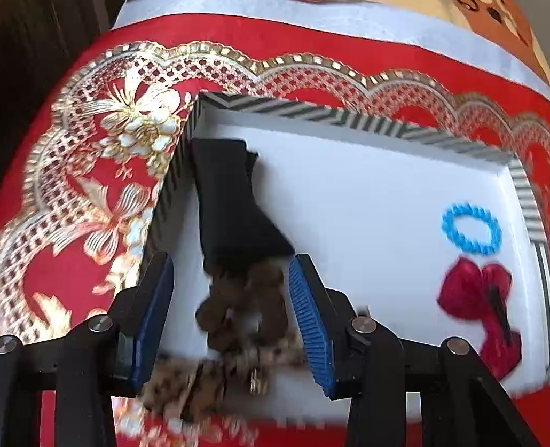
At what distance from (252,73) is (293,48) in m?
0.05

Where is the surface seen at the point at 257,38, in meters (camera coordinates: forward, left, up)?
(0.287, 0.013, 0.180)

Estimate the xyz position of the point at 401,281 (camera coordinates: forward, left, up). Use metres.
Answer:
(0.234, -0.096, -0.045)

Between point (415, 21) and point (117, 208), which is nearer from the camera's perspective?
point (117, 208)

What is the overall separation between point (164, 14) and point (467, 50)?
35.9cm

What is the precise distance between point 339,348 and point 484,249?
24.5 cm

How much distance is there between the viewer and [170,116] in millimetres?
271

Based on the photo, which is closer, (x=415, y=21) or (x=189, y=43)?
(x=189, y=43)

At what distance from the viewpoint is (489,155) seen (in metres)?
0.28

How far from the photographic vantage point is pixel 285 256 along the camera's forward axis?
0.653 feet

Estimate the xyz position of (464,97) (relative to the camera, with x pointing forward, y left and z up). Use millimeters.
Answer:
(309, -221, 132)

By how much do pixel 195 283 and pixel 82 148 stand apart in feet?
0.52

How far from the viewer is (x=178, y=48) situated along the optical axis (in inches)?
10.87

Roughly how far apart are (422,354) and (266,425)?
0.460ft

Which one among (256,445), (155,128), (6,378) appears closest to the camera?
(6,378)

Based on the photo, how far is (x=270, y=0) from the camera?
292 millimetres

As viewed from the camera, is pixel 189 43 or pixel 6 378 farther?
pixel 189 43

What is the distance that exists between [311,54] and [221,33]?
0.300 ft

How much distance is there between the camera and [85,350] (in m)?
0.07

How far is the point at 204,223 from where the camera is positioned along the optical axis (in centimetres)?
18.4

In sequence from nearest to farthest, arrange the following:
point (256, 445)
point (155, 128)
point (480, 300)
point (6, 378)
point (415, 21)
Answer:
point (6, 378), point (256, 445), point (480, 300), point (155, 128), point (415, 21)

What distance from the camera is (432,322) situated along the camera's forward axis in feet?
0.72

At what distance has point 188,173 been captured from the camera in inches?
9.23
